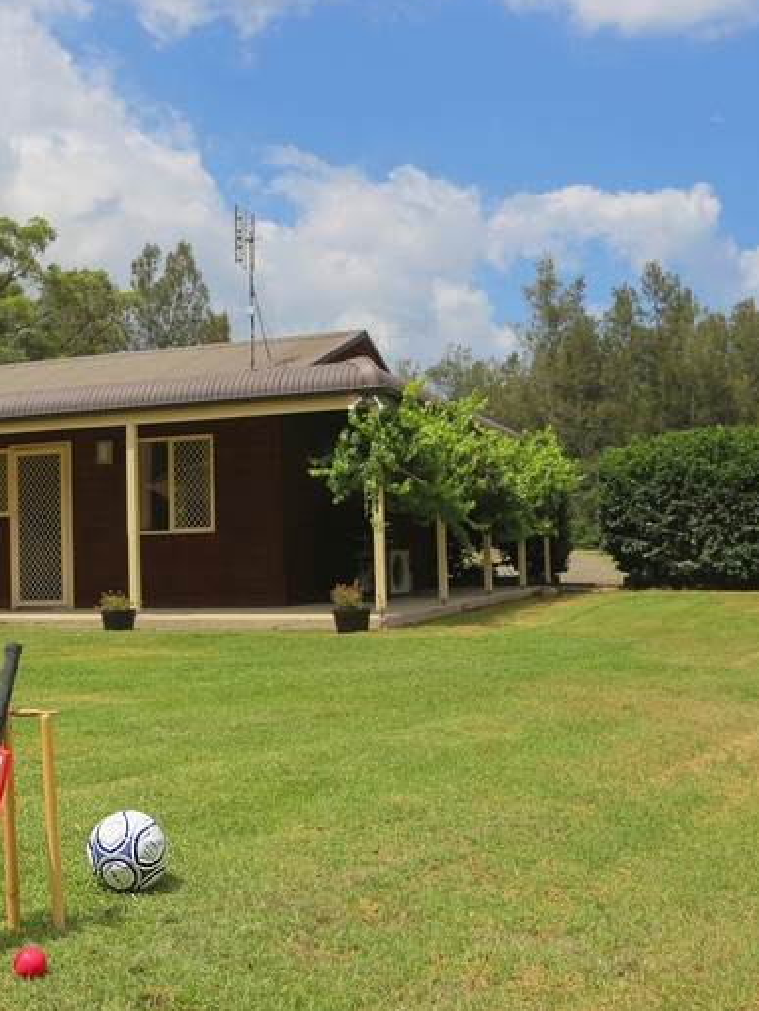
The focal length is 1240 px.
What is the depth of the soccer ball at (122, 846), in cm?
375.0
